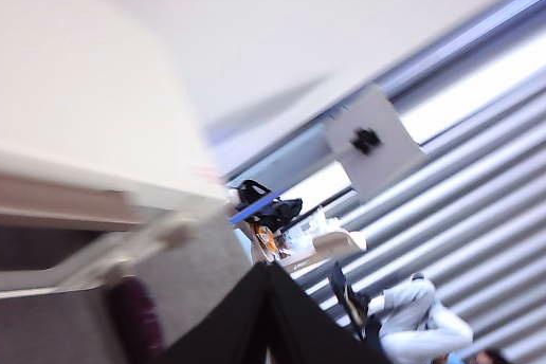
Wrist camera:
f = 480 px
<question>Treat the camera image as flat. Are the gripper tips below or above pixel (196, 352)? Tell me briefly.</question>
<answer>The gripper tips appear above pixel (196, 352) in the camera image.</answer>
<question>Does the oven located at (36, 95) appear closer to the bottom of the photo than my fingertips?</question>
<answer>No.</answer>
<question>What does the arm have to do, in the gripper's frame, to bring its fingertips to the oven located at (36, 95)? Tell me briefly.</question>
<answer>The move is 5.5 inches left, 0.6 inches up and 7.4 inches forward.</answer>
